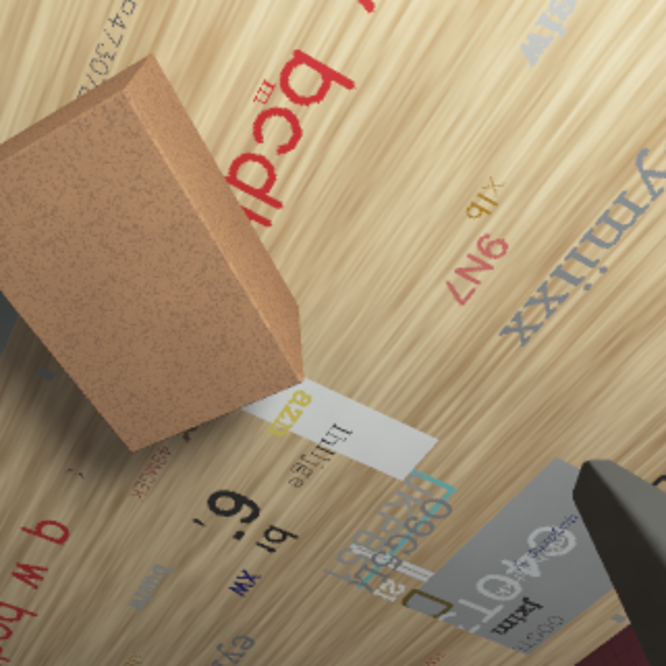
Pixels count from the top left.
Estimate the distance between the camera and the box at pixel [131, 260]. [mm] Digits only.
198
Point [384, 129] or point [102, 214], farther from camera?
point [384, 129]
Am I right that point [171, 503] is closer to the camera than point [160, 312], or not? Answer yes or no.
No
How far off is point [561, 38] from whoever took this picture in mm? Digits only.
226
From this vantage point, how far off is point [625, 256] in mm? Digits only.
269
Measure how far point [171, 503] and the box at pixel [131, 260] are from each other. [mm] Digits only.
158
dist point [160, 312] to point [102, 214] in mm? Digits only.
35
